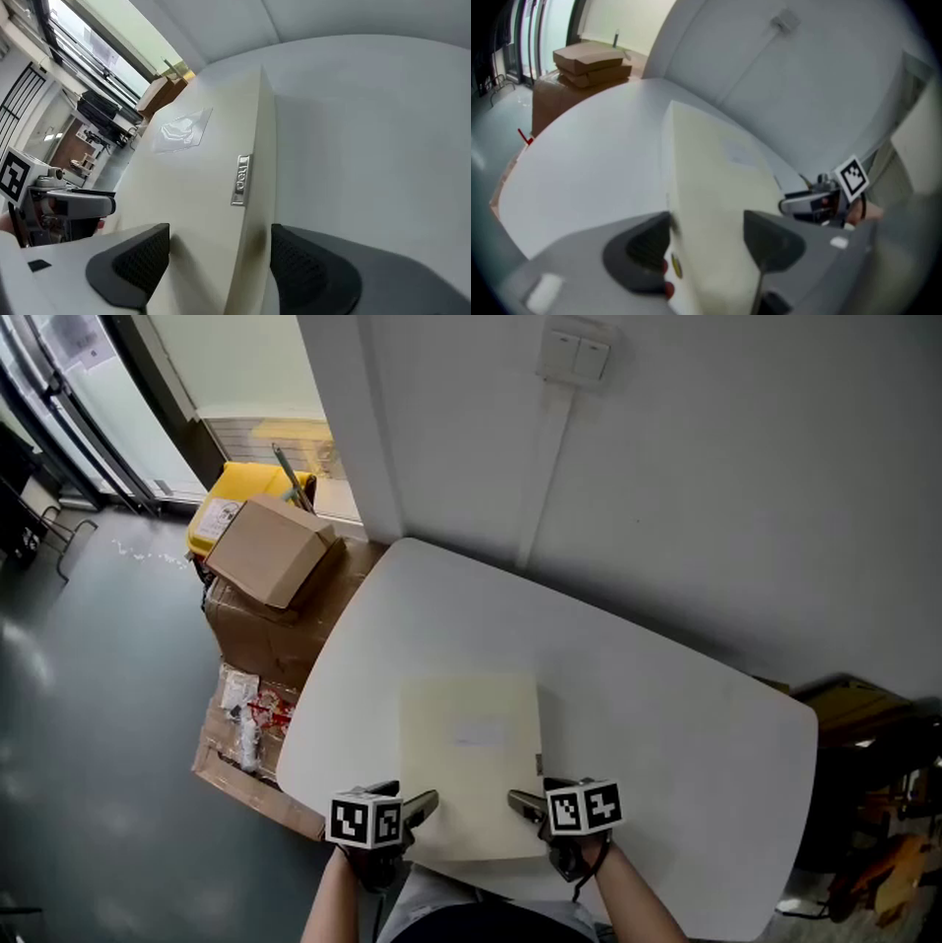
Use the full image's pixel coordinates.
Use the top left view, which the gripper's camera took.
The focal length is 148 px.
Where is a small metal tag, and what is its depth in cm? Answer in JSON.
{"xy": [239, 177], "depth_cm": 10.4}
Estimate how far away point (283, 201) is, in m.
0.131
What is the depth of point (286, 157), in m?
0.153
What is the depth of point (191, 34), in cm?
44.1
